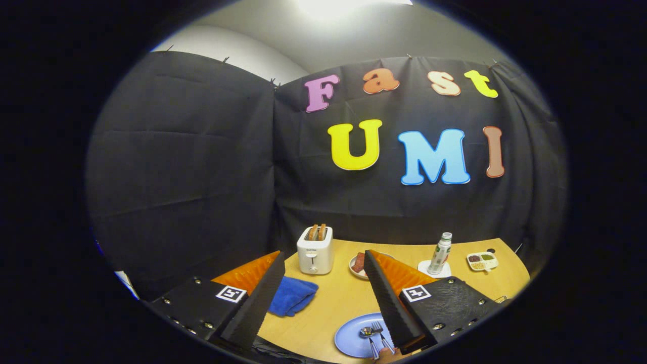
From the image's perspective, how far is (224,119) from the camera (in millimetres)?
725

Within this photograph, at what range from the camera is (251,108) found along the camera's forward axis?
0.886 meters

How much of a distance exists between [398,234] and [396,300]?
32.18 inches

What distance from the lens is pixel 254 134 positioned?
3.095ft

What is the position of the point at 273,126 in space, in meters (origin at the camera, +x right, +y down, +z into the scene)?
(-0.400, -0.523, 1.099)

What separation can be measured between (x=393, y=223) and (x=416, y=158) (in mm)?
392

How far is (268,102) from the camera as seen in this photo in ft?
3.330

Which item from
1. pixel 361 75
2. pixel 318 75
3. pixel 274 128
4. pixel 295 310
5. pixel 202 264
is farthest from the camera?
pixel 274 128

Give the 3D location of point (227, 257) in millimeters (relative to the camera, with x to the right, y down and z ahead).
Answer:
(-572, 448, 742)

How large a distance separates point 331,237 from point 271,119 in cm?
101.2

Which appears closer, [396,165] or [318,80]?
[396,165]

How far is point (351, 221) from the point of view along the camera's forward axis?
2.969ft

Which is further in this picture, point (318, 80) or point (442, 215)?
point (318, 80)

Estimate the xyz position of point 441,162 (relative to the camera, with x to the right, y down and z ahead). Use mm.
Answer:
(531, -139, 633)

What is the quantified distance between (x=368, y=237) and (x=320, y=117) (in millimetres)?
859

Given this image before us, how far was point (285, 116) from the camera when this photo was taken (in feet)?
3.439

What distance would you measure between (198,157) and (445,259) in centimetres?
116.0

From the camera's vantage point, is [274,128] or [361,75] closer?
[361,75]

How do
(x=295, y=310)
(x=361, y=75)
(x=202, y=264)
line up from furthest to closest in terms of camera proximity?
(x=361, y=75) → (x=202, y=264) → (x=295, y=310)

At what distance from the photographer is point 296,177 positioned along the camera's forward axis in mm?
1057

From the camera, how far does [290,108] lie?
1022 mm

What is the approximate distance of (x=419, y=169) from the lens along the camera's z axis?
694 millimetres

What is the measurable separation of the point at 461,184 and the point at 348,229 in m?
0.672
